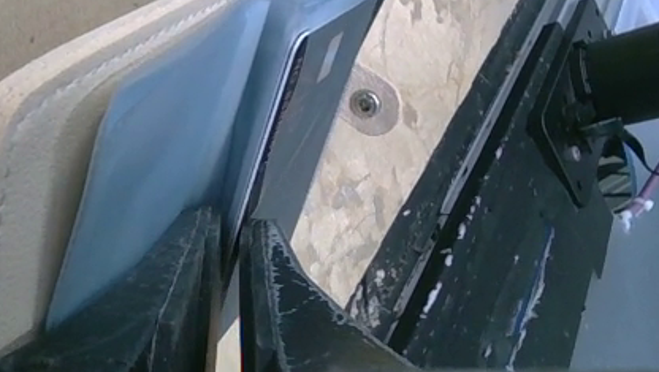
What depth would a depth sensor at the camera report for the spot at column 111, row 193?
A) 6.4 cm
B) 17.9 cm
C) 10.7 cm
C) 10.7 cm
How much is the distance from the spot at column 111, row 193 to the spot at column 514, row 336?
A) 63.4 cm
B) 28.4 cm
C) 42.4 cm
B) 28.4 cm
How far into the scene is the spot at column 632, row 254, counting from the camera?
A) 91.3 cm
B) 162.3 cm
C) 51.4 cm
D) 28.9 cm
C) 51.4 cm
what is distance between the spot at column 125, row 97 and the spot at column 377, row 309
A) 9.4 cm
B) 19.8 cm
B) 19.8 cm
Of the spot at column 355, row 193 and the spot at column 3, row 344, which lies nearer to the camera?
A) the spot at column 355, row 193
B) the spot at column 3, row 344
B) the spot at column 3, row 344
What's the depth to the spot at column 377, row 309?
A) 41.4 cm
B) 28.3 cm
B) 28.3 cm
